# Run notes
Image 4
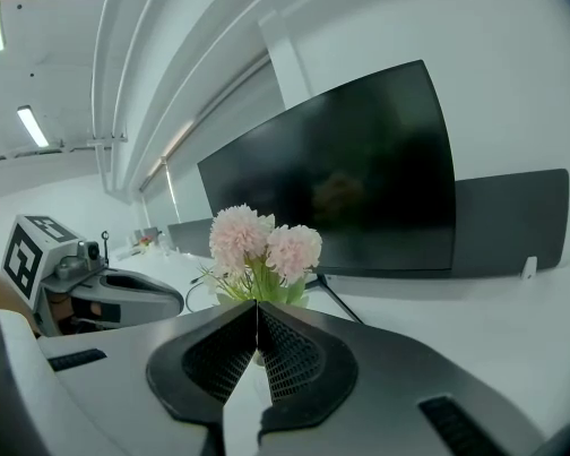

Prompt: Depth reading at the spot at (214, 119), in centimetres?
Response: 93.1 cm

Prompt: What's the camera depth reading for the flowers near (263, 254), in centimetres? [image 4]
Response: 15.0 cm

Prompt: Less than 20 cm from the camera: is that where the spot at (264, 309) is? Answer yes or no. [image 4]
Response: Yes

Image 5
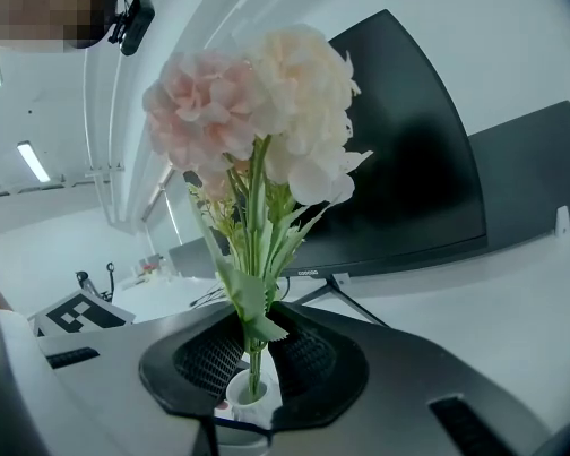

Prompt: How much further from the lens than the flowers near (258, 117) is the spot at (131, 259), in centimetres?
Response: 228.8 cm

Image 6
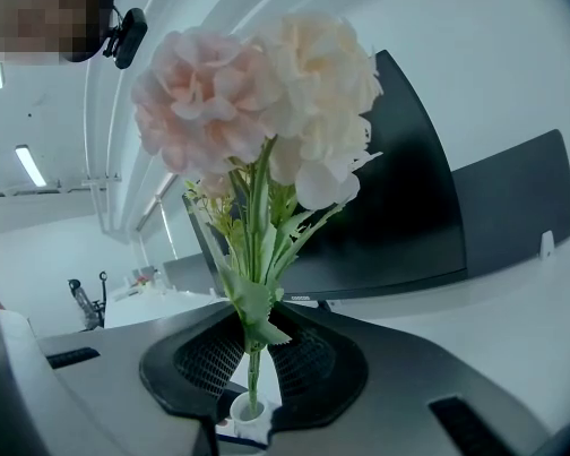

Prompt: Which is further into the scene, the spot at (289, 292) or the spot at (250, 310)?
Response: The spot at (289, 292)

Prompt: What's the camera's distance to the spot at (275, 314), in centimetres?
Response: 9.7 cm

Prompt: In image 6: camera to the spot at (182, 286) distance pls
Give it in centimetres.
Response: 100.8 cm

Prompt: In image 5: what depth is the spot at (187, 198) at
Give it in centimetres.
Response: 128.9 cm

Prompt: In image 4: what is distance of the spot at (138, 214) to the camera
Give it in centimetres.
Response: 232.3 cm

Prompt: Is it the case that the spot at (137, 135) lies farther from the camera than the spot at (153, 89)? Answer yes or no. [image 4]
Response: Yes

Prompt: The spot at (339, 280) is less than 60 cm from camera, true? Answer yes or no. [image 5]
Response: Yes

